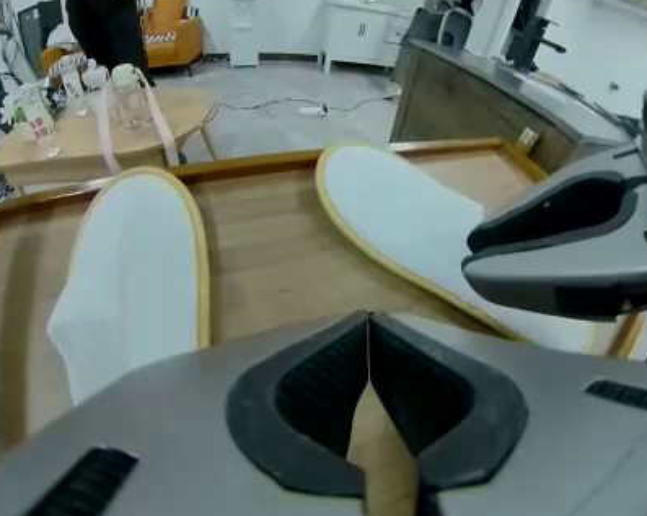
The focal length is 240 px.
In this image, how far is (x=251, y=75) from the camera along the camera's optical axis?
76.87 inches

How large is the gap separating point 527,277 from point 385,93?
2.521 metres

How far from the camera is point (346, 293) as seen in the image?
173mm

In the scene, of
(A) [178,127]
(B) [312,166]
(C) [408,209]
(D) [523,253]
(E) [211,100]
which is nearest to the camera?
(D) [523,253]

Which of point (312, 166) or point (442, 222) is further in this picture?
point (312, 166)

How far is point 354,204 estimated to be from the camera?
19.0 centimetres

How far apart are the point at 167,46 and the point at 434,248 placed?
9.013 feet

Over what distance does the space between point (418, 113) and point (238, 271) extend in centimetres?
57.0

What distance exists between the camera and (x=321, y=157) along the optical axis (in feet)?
0.649

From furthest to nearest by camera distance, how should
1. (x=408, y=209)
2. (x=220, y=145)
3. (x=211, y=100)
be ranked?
(x=220, y=145), (x=211, y=100), (x=408, y=209)

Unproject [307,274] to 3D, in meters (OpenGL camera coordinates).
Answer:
(-0.011, -0.012, -0.178)

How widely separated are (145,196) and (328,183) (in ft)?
0.479

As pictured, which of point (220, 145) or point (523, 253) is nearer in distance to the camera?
point (523, 253)

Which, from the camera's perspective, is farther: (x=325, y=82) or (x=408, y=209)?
(x=325, y=82)

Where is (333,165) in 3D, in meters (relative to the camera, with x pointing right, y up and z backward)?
(0.007, 0.077, -0.196)

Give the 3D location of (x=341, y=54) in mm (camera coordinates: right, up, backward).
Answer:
(121, 2113, -2012)

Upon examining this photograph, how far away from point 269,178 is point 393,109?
2044 millimetres

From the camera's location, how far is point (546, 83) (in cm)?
46.1

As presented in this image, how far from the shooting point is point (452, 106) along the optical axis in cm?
38.9

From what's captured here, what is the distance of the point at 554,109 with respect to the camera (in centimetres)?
22.1

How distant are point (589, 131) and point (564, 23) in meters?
5.181

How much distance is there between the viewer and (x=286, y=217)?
0.652ft

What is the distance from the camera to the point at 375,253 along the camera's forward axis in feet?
0.589
